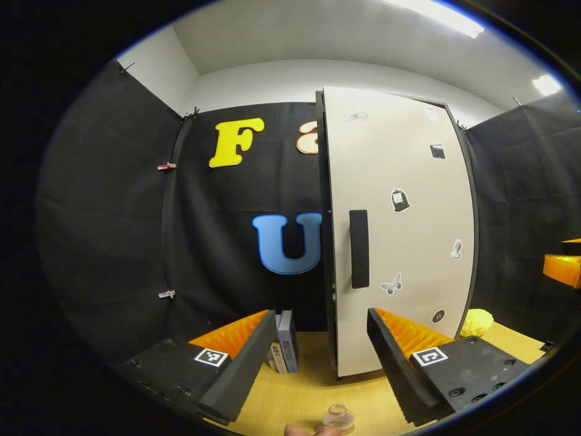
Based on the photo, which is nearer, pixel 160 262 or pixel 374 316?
pixel 374 316

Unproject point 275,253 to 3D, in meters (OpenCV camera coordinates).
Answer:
(-0.068, 0.177, 0.844)

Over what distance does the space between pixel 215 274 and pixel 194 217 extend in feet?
1.06

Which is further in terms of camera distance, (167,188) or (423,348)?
(167,188)

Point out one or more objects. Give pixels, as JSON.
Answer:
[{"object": "shut cabinet door", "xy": [401, 230]}]

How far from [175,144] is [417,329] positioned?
125.8 cm

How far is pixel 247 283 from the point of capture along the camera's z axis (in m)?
0.85

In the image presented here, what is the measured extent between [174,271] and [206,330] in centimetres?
41.2

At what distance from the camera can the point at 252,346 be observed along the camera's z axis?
0.09 meters

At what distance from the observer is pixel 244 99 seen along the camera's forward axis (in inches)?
37.63

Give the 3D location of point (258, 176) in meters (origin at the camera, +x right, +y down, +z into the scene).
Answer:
(-0.154, -0.220, 0.888)

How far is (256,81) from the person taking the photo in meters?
0.97

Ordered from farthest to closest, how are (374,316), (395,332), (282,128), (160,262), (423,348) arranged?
(282,128) > (160,262) > (374,316) > (395,332) > (423,348)

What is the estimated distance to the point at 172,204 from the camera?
2.827ft

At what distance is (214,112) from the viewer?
0.94 m

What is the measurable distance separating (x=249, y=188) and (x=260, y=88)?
774 mm

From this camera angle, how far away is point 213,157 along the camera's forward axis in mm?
913

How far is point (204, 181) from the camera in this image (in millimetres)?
906
